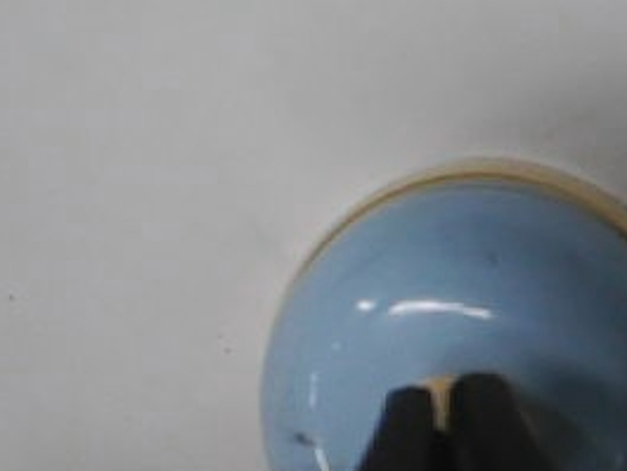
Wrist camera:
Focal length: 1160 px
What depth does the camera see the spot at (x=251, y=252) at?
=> Approximately 18.5 cm
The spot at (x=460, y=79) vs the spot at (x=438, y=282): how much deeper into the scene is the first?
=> Approximately 3.3 cm
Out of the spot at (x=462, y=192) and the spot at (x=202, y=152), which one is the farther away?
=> The spot at (x=202, y=152)
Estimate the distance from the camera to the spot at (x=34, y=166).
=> Approximately 19.1 cm
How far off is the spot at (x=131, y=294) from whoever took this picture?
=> Approximately 18.9 cm
